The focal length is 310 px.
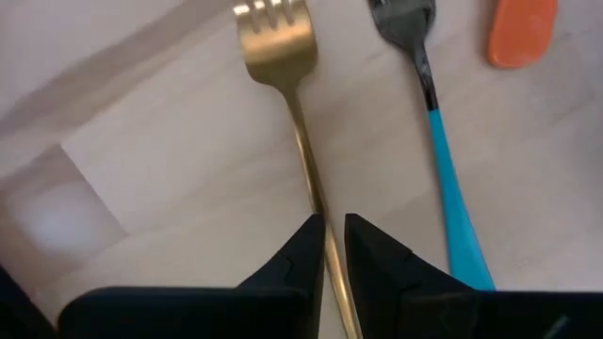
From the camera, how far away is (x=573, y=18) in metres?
0.107

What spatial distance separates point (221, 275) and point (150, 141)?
63 millimetres

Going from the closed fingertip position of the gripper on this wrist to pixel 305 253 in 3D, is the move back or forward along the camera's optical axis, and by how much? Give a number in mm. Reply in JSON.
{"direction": "back", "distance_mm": 37}

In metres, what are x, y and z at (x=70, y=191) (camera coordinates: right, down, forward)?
(-0.097, 0.008, 0.126)

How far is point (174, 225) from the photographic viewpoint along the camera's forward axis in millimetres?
127

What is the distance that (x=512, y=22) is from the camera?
0.334ft

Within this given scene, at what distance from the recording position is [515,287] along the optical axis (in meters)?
0.127

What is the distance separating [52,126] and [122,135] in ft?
0.094

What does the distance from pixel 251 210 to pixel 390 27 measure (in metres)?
0.087

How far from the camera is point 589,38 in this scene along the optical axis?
0.108 metres

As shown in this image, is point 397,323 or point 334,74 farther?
point 334,74

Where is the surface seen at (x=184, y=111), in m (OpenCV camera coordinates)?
(-0.046, -0.024, 0.118)

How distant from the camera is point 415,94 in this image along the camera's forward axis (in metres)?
0.114

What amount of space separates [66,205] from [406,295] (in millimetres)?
139

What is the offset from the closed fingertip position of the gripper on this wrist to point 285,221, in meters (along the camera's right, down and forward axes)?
(-0.018, 0.001, 0.016)

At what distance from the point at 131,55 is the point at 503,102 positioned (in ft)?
0.463

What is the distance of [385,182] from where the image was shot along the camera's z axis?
121 mm

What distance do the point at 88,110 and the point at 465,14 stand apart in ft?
0.481

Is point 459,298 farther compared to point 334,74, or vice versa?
point 334,74

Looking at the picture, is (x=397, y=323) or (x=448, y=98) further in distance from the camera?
(x=448, y=98)

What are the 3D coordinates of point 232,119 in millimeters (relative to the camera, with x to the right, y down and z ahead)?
(-28, -21, 118)

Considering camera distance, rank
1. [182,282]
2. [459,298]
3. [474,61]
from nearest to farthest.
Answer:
[459,298]
[474,61]
[182,282]

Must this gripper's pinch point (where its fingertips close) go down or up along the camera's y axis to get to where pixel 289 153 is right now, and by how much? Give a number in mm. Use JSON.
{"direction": "up", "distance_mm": 27}

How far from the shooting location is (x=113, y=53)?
0.114 m

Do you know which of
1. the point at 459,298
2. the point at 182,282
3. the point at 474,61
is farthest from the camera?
the point at 182,282

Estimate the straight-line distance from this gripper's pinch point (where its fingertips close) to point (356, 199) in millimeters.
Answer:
19

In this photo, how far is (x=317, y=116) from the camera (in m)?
0.117
